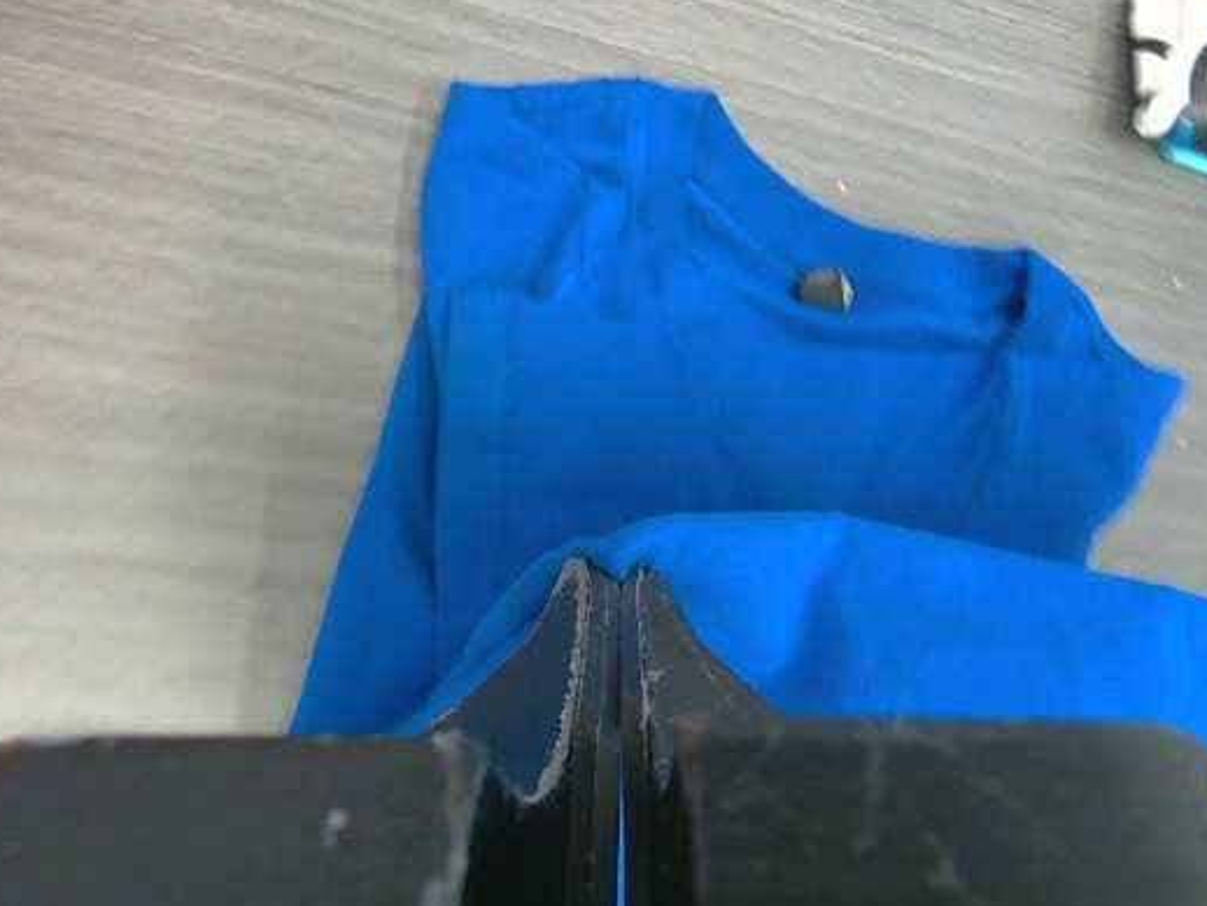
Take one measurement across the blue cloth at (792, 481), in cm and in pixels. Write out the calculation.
Real size ≈ 23.3 cm
Endpoints: (397, 386), (1086, 552)
Apparent size = √((1086 − 397)² + (552 − 386)²) = 709 px
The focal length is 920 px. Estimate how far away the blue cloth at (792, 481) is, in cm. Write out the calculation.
Depth = focal length × real size / apparent size = 920 × 23.3 / 709 = 30.2 cm
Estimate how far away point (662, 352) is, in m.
0.293
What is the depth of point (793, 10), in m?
0.320
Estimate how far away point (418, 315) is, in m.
0.278
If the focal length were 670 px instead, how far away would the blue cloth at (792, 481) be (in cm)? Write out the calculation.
Depth = focal length × real size / apparent size = 670 × 23.3 / 709 = 22.0 cm
